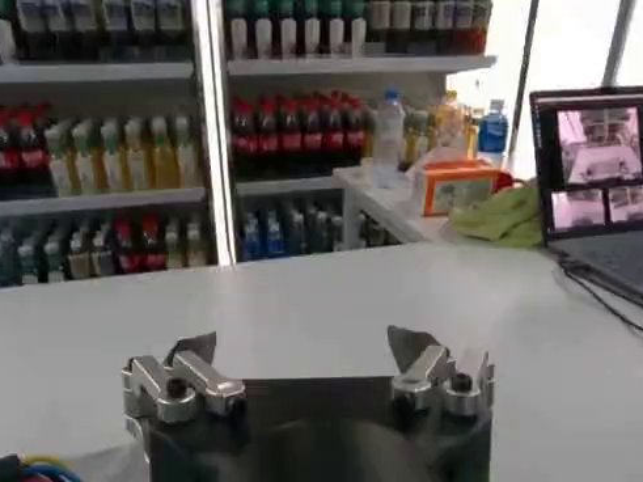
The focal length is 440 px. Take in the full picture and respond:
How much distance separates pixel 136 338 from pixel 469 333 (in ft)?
1.203

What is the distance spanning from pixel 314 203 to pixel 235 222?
1.255ft

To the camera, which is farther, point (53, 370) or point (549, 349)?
point (549, 349)

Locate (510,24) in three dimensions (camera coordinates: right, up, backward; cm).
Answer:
(80.5, 92.9, -191.5)

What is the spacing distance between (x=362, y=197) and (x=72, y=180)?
847mm

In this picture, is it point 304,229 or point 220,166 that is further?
point 304,229

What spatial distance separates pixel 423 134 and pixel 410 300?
3.413 feet

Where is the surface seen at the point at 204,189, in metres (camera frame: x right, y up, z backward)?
(-0.359, 0.158, -1.309)

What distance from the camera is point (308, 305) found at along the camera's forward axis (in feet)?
1.755

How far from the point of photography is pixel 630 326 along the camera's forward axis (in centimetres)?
50.3

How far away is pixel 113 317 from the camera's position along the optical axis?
498 mm

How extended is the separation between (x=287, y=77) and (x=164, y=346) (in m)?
1.331

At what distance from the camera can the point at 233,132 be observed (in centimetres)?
131.3

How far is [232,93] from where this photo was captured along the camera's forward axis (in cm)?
153.0

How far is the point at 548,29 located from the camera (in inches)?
83.58

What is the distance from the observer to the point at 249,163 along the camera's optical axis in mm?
1360

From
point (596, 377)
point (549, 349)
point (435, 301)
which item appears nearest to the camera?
point (596, 377)

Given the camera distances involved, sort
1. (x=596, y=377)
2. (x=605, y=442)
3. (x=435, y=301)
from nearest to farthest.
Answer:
(x=605, y=442) → (x=596, y=377) → (x=435, y=301)

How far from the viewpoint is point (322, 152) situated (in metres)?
1.408

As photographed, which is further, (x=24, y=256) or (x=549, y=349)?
(x=24, y=256)

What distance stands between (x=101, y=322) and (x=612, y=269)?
667 millimetres

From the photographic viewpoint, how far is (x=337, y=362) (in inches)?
17.05

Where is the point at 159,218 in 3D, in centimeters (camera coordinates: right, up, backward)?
(-56.0, 7.9, -145.8)
